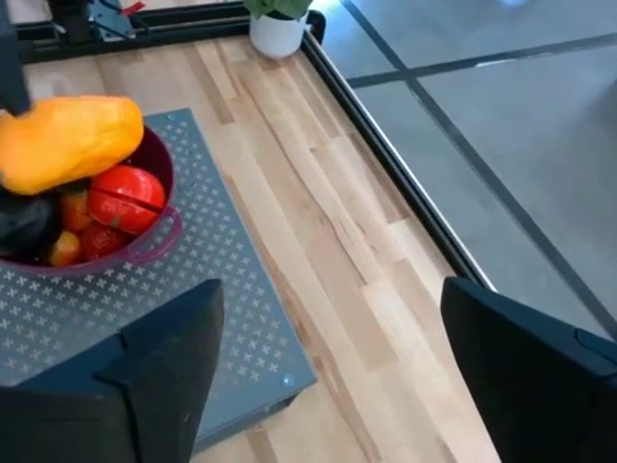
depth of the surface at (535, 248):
1.77 meters
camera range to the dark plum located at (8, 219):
0.27 meters
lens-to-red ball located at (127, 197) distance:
0.30 meters
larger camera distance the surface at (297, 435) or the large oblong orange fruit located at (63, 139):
the surface at (297, 435)
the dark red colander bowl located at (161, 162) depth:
0.35 meters
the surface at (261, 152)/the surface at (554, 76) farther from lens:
the surface at (554, 76)
